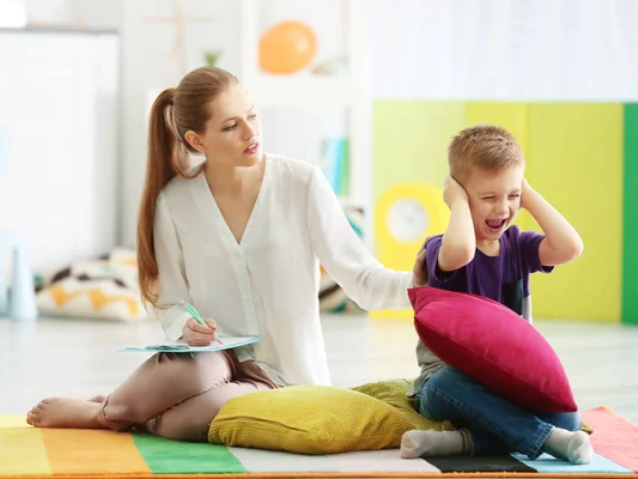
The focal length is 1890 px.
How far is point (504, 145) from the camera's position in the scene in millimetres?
3442

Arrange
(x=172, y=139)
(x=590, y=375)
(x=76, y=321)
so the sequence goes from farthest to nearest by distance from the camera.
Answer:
(x=76, y=321) > (x=590, y=375) > (x=172, y=139)

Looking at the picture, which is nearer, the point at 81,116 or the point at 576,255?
the point at 576,255

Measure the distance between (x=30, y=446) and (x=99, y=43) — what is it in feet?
15.8

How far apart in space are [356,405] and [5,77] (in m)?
4.74

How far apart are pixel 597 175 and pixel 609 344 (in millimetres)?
1251

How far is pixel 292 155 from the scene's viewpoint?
308 inches

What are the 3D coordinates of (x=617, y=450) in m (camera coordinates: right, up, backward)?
(0.56, -0.39, -3.52)

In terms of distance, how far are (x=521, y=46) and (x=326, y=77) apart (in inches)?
31.6

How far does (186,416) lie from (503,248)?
68 cm

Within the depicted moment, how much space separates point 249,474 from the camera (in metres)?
3.07

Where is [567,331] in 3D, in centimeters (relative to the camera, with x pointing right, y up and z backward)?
(90, -33, -687)

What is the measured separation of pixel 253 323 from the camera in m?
3.89

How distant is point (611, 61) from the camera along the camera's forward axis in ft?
24.1

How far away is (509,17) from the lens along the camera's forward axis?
25.1 ft

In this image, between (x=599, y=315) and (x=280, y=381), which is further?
(x=599, y=315)

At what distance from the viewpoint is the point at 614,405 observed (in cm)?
452

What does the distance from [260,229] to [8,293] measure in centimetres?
426

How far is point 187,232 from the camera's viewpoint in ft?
12.9

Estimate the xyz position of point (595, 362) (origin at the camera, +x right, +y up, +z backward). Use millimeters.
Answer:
(832, -369, -5691)

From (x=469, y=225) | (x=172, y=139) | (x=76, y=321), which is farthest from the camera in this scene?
(x=76, y=321)

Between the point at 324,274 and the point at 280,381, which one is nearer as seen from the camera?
the point at 280,381

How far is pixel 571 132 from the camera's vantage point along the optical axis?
7.46 meters
